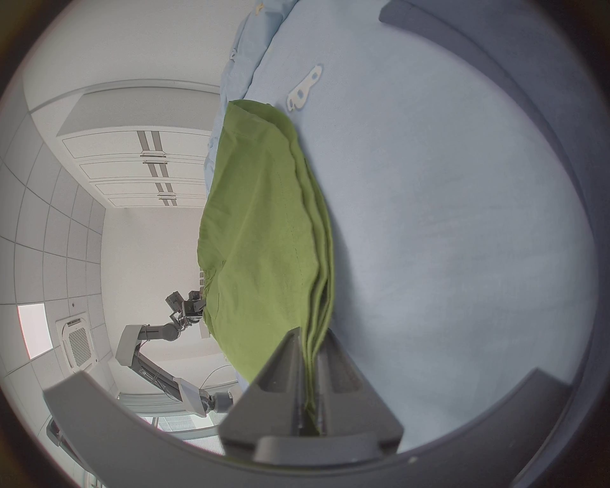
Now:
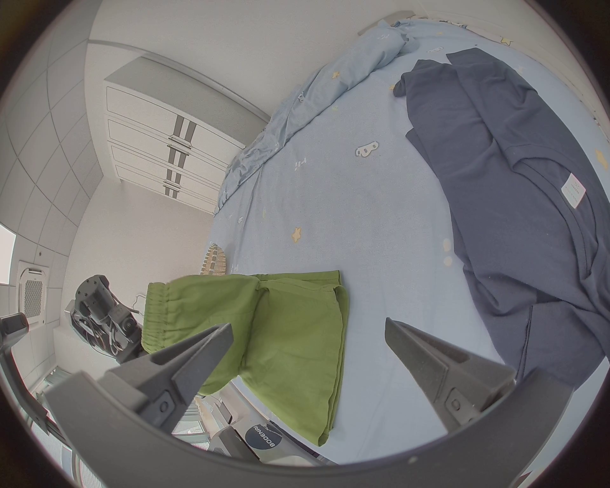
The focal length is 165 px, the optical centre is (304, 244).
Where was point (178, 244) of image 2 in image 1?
[195, 246]
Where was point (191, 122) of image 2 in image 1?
[152, 132]
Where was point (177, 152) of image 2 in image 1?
[155, 164]
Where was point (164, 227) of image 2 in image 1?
[176, 235]
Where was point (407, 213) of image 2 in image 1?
[417, 325]
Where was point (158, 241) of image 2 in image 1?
[175, 249]
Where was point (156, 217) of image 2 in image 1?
[165, 228]
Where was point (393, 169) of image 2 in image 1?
[364, 123]
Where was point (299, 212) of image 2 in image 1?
hidden
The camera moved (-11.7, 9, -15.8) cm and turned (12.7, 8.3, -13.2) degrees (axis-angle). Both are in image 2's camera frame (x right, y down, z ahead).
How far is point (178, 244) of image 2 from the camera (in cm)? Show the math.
Match in image 1: (195, 246)
Lens distortion: too large to triangulate
Depth: about 244.2 cm
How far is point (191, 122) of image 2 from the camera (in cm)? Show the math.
Match in image 1: (152, 132)
Lens distortion: too large to triangulate
Depth: about 97.3 cm
